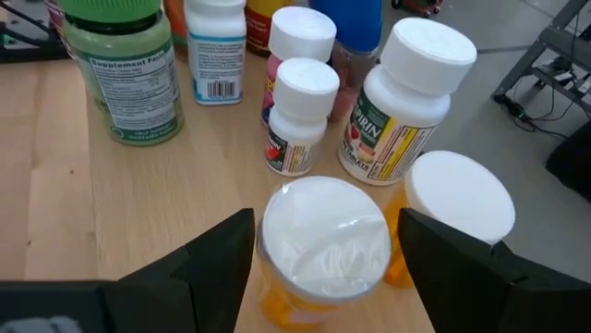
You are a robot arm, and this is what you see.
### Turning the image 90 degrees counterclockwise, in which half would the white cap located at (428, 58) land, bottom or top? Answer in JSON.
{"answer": "top"}

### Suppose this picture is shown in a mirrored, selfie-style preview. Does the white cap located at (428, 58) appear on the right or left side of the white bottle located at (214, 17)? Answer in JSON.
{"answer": "left"}

